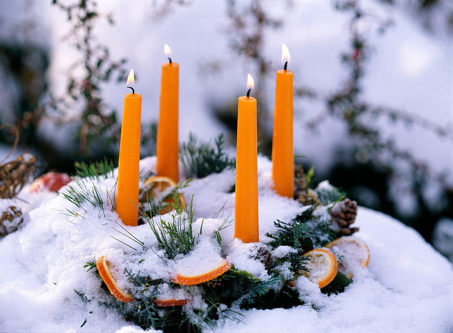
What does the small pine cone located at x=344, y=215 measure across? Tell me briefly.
About 32 mm across.
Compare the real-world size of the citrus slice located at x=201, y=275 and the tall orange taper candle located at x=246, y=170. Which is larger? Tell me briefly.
The tall orange taper candle, in real size.
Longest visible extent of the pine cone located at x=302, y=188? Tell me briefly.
Roughly 52 mm.
